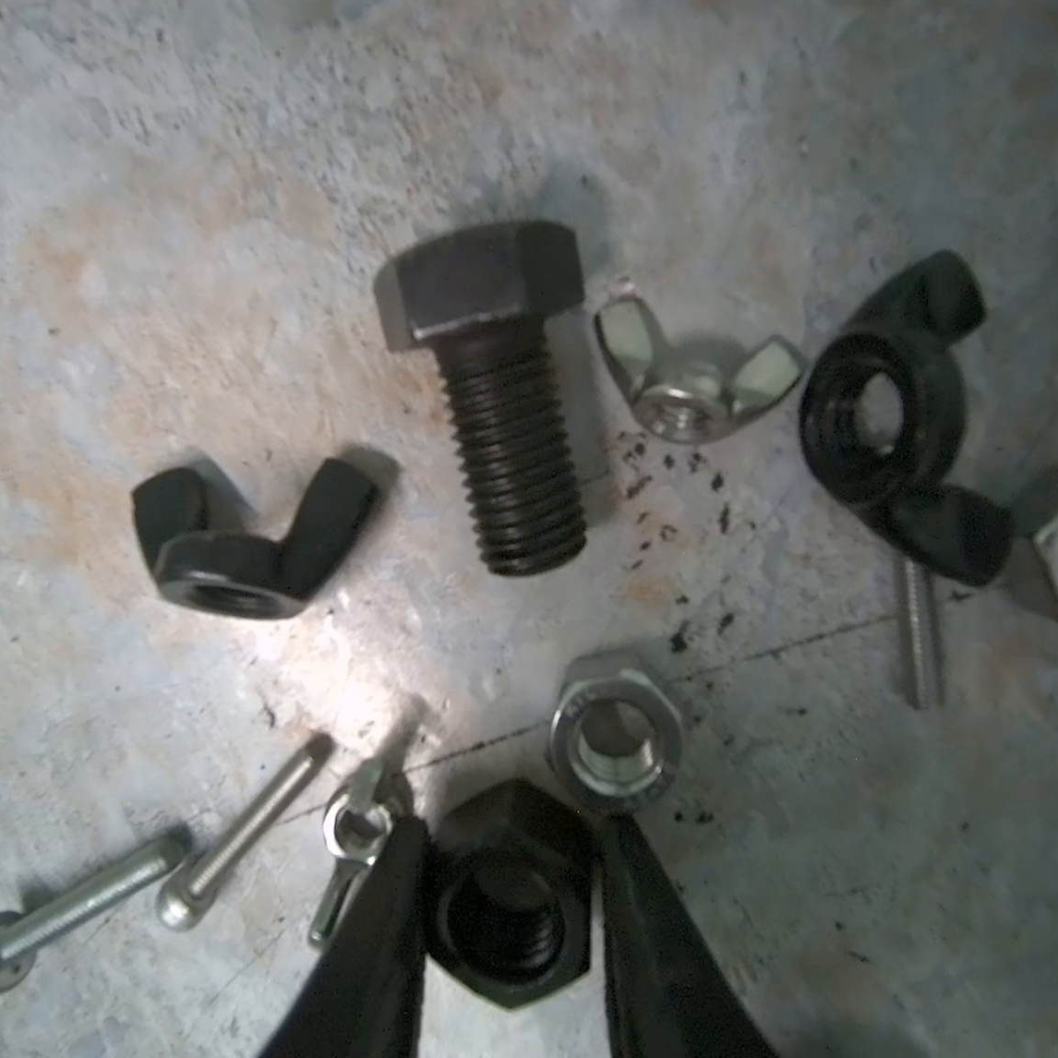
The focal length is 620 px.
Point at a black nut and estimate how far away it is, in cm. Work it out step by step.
Position in the image: (513, 847)
Endpoints: (430, 889), (590, 898)
Size in the image = sqrt((590 - 430)^2 + (898 - 889)^2) = 160 px
True size ≈ 2.2 cm
Depth = focal length * true size / size in the image = 620 * 2.2 / 160 = 8.5 cm
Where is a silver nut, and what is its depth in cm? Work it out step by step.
Position in the image: (618, 721)
Endpoints: (550, 724), (681, 739)
Size in the image = sqrt((681 - 550)^2 + (739 - 724)^2) = 132 px
True size ≈ 1.8 cm
Depth = focal length * true size / size in the image = 620 * 1.8 / 132 = 8.5 cm
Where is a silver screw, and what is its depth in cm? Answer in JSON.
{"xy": [2, 948], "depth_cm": 10.5}
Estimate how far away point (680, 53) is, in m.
0.086
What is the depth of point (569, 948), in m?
0.083
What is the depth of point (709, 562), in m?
0.090
